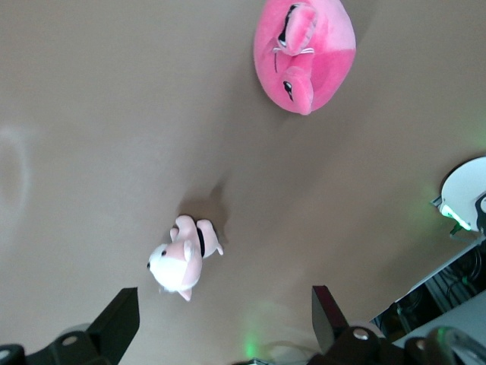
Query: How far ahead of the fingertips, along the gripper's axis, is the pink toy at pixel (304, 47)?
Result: 215 millimeters
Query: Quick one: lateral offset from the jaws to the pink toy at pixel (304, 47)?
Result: 86 millimeters right
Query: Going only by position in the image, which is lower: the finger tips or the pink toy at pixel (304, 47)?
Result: the finger tips
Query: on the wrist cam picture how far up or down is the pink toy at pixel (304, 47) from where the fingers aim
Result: 201 millimeters up
